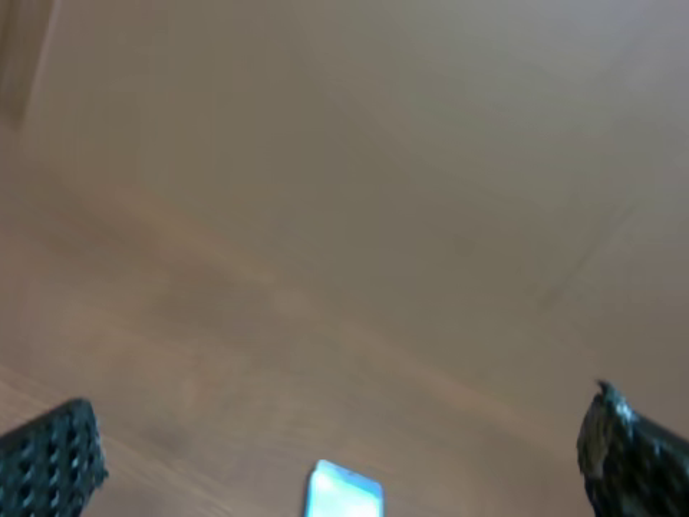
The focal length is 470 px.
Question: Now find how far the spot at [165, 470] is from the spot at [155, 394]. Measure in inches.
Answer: 3.0 inches.

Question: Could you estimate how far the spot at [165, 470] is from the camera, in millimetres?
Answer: 373 millimetres.

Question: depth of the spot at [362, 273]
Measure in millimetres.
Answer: 713 millimetres.

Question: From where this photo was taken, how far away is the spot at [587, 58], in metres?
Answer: 0.576 metres.

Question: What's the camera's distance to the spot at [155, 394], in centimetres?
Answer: 42.5 centimetres.

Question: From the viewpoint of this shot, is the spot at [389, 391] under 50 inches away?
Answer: Yes.

